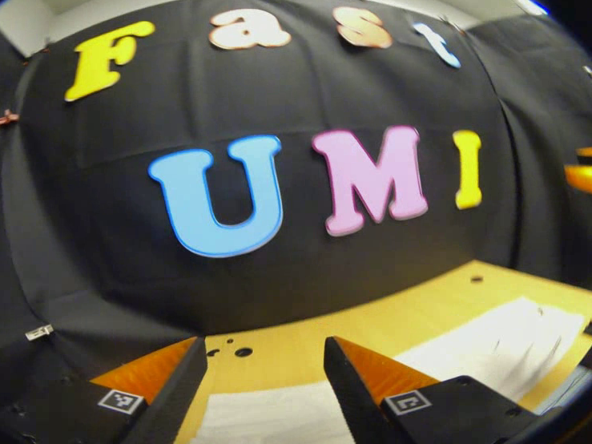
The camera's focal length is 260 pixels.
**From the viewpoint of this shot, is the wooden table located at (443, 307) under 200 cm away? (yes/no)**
Yes

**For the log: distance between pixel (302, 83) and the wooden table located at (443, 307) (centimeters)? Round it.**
85 cm

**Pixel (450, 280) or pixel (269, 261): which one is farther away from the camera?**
Pixel (450, 280)

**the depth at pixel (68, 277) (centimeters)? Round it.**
51 cm

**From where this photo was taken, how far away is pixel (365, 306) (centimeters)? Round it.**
83 cm

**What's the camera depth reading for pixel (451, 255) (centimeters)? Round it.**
85 cm

